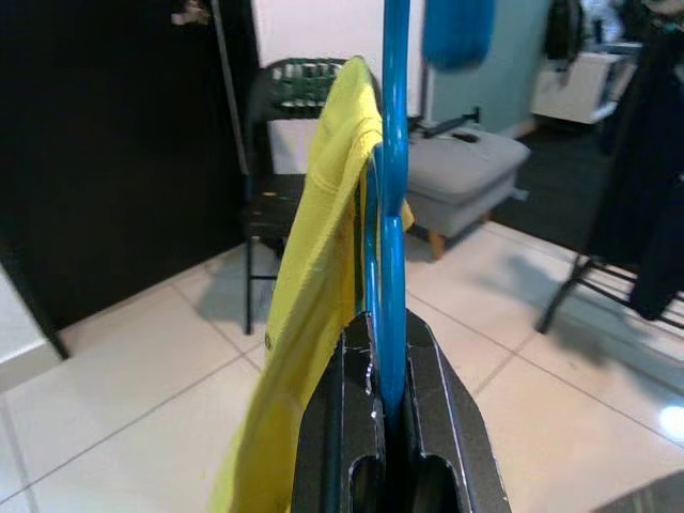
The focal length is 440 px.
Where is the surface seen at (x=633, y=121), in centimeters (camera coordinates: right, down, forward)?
(58.4, -26.8, 86.1)

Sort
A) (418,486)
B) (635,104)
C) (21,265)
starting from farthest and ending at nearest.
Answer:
(21,265)
(635,104)
(418,486)

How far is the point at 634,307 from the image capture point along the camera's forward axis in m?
0.926

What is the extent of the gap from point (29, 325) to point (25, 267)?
13.6 centimetres

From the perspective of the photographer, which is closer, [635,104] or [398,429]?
[398,429]

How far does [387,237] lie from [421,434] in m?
0.034

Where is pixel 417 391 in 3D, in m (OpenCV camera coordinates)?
(0.012, 0.023, 0.072)

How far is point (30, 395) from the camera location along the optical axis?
39.36 inches

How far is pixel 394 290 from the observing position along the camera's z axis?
77mm

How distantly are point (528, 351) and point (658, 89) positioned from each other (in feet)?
2.136

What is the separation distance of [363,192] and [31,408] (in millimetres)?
1180

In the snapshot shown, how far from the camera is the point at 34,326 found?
101.3 cm

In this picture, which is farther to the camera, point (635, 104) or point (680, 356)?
point (680, 356)

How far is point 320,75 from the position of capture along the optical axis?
1.080m

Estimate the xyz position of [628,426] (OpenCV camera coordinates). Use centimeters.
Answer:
(61.9, 37.6, 92.5)

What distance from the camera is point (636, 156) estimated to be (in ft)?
2.901

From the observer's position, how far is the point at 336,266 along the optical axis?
0.115m

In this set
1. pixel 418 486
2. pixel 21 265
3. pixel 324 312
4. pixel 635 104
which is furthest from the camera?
pixel 21 265

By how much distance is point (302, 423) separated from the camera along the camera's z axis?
7.3cm

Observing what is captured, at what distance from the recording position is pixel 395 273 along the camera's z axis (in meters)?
0.078

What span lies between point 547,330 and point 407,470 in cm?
123.8

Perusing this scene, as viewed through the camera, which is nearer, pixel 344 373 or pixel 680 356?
pixel 344 373

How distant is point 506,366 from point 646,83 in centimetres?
68.0
